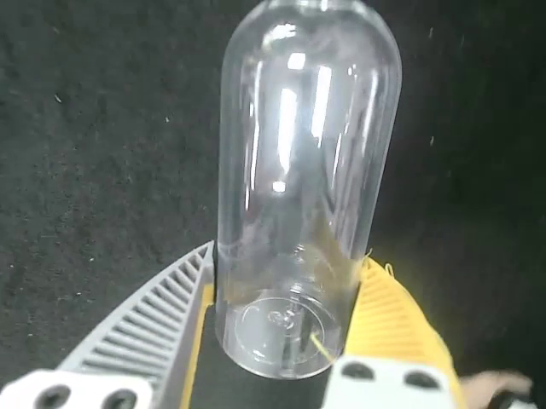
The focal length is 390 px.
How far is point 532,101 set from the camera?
14.7 centimetres

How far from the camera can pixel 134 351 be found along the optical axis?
0.087 m

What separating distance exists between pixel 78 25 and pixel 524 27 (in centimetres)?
17.3

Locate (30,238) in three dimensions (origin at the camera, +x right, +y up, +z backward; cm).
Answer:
(-11.5, -1.9, -19.3)

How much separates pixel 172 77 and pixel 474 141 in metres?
0.124

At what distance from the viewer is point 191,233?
180mm

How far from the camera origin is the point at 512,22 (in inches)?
5.55

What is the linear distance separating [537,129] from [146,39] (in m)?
0.158

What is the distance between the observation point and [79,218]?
0.610ft

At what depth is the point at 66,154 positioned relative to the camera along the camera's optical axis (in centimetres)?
17.8

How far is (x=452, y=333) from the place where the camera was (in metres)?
0.177

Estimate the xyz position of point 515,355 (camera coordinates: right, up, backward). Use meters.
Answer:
(0.115, -0.070, -0.176)

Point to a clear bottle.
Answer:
(298, 169)

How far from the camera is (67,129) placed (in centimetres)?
17.4

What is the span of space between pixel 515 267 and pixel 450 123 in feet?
0.227
